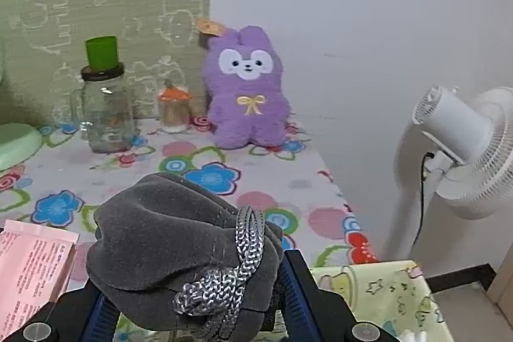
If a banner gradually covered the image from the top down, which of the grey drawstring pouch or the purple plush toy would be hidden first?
The purple plush toy
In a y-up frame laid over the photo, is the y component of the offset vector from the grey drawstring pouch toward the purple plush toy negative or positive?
Positive
